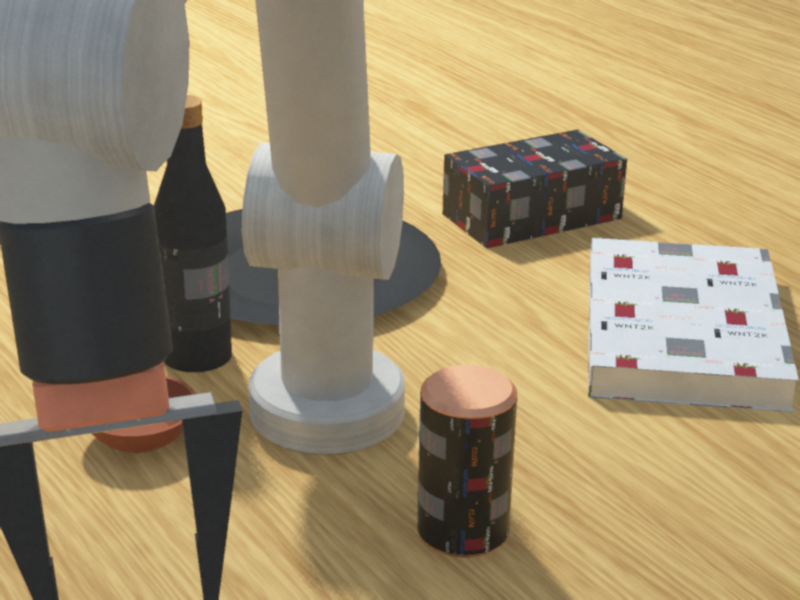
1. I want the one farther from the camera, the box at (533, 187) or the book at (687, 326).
The box, it's more distant.
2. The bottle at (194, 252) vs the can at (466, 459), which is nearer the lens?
The can is the nearer one.
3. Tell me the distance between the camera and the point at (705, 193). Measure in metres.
Looks like 1.61 meters.
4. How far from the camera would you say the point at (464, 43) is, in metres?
The point at (464, 43) sits about 2.05 meters away.
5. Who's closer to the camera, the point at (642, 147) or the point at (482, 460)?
the point at (482, 460)
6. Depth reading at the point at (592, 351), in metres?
The camera is 1.24 meters from the point at (592, 351).
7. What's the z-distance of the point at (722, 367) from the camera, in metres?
Somewhere near 1.22 meters.
